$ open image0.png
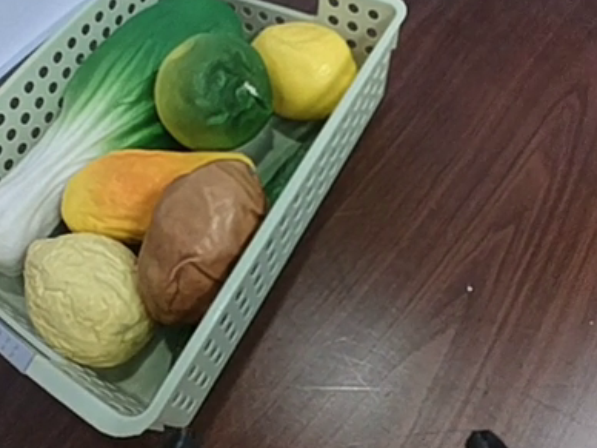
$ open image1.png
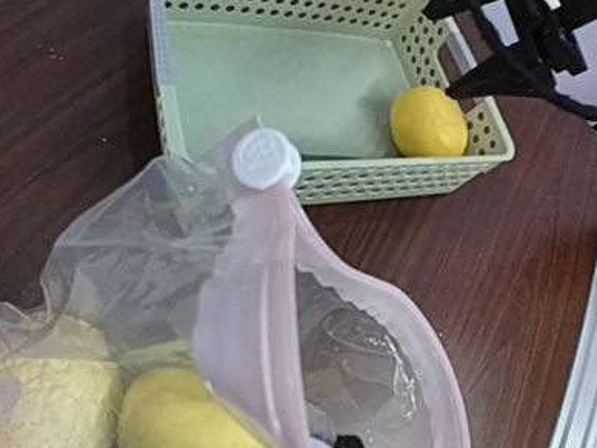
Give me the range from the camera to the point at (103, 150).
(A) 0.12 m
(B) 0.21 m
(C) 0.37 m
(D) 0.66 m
C
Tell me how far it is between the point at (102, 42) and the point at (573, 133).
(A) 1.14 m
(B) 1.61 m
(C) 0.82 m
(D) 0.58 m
D
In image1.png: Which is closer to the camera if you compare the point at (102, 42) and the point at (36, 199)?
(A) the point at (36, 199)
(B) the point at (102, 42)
A
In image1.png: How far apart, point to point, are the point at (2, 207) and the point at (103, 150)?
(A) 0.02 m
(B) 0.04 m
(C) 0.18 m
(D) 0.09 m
D
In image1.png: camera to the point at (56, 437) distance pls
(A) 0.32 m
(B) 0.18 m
B
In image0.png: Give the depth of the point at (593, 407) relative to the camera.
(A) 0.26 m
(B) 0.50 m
A
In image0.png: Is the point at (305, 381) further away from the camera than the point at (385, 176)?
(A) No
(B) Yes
A
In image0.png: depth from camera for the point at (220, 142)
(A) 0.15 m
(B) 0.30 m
B
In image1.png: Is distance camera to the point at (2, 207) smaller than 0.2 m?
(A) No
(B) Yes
A
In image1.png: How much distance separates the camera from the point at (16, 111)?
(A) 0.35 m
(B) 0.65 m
A
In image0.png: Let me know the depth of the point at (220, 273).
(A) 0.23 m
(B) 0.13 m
A
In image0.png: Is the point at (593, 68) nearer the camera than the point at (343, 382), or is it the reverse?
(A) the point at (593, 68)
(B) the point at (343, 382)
B
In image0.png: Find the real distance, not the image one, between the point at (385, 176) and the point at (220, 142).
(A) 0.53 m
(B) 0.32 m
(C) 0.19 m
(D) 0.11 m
D
